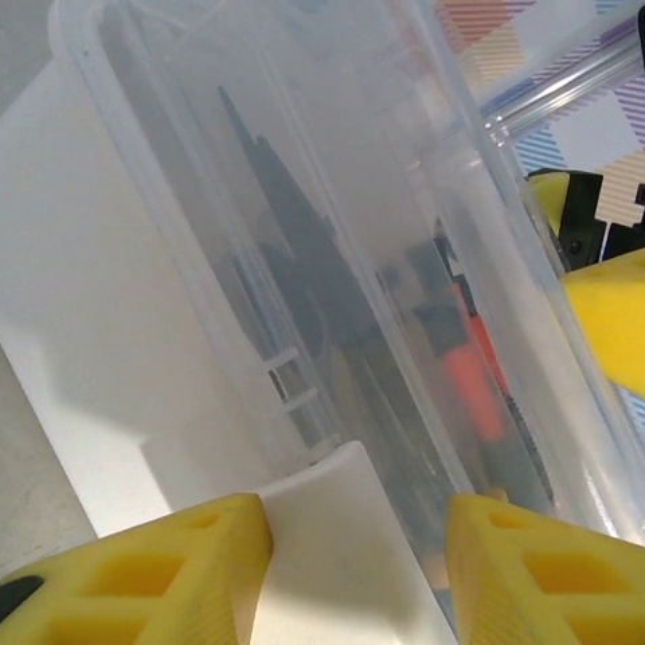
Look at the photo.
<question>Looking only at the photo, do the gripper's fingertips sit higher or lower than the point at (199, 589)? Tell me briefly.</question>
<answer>The gripper's fingertips are higher in the photo.</answer>
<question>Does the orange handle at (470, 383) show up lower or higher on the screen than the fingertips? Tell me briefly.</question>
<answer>The orange handle at (470, 383) is higher in the picture.</answer>
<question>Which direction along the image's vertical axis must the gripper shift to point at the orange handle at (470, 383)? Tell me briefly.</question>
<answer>Head up to aim at the orange handle at (470, 383).</answer>
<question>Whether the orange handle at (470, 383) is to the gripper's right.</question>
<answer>Yes.</answer>
